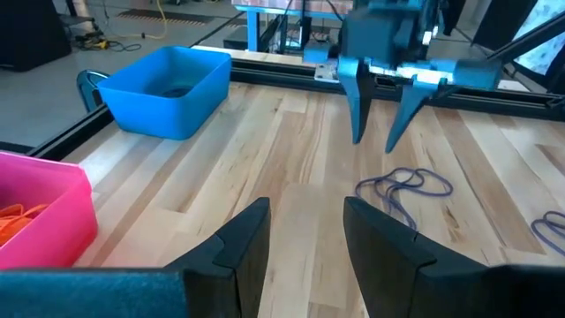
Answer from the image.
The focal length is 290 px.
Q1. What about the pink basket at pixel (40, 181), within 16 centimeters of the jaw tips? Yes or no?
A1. No

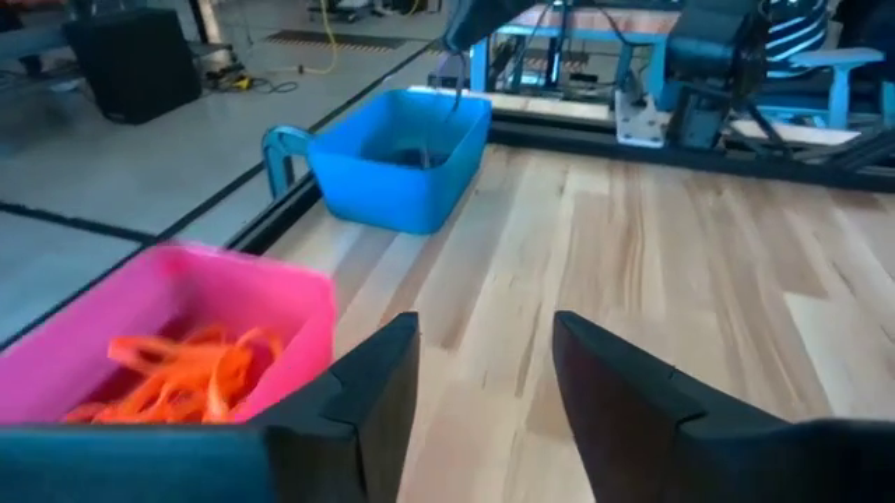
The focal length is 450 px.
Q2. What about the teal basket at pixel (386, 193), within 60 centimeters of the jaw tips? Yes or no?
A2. Yes

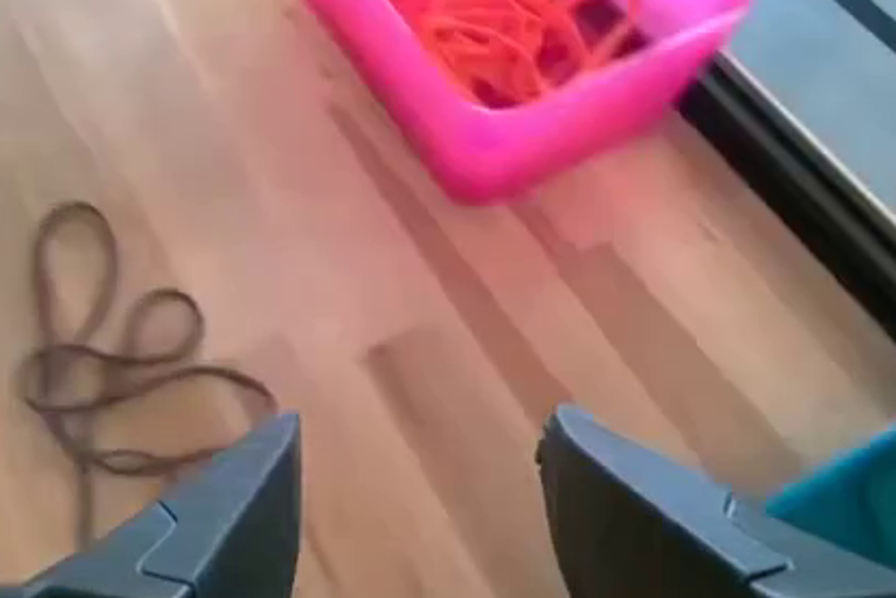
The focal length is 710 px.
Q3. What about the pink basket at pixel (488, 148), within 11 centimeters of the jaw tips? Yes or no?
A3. No

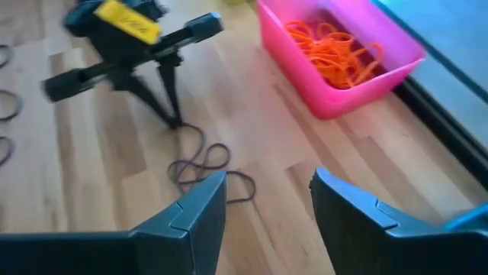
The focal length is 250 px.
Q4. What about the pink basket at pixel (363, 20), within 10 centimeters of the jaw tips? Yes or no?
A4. No

